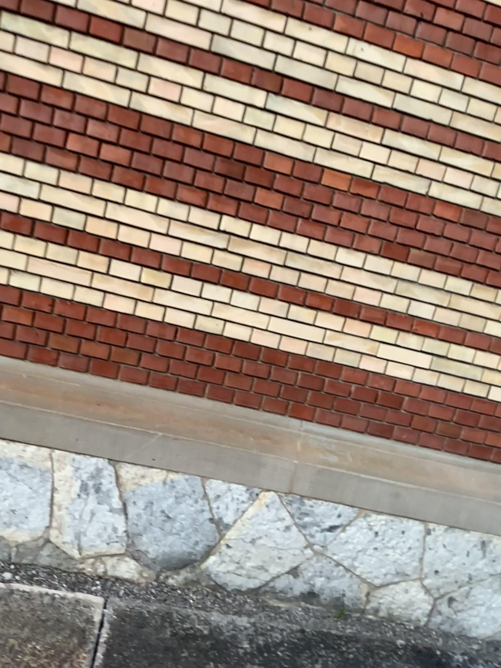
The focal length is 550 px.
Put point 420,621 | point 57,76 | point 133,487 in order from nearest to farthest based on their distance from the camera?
1. point 57,76
2. point 133,487
3. point 420,621

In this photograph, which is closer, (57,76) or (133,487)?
(57,76)

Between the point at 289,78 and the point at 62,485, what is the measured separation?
188 cm

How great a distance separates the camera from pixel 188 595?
2355 millimetres

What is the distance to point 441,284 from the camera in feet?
7.79

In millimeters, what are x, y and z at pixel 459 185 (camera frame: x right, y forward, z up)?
(875, 2297, 591)

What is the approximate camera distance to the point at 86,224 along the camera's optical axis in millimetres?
2191

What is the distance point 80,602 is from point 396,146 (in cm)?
222

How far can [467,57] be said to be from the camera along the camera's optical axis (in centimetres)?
221

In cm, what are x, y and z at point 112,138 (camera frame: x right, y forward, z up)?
(-53, 214, 73)

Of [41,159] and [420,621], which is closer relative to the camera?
[41,159]

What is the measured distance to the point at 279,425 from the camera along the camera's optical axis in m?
2.42

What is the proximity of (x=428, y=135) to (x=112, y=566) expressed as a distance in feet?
7.38

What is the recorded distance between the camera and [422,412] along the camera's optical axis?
8.21 feet

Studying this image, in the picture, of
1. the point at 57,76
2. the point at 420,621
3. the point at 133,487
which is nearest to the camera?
the point at 57,76

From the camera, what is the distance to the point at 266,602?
2445 mm

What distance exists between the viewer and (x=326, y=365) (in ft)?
7.93

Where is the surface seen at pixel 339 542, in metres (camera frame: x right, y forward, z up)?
(0.40, 2.47, -0.97)

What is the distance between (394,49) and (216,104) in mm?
737

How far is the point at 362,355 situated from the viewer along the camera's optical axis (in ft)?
7.94

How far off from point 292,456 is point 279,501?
20 cm

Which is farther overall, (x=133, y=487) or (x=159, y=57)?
(x=133, y=487)

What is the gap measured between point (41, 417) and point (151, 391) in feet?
1.48
